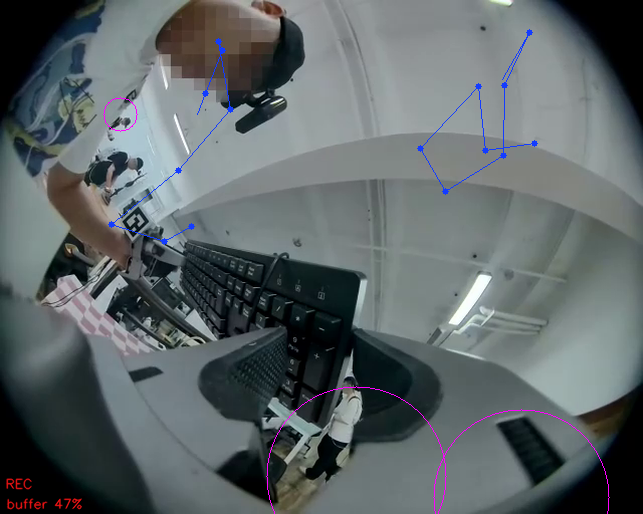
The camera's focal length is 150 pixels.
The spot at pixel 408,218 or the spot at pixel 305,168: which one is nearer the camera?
The spot at pixel 305,168
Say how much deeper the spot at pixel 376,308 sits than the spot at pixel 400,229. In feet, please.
About 5.4 feet
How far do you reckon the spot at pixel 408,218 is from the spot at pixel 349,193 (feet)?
About 3.4 feet
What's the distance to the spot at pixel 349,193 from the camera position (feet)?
About 8.0 feet
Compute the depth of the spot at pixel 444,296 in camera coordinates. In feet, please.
About 8.2 feet
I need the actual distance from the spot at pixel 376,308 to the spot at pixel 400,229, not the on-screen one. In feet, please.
About 8.2 feet
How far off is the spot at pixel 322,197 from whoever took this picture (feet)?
About 9.1 feet
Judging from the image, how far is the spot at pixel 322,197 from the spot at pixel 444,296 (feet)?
About 10.2 feet
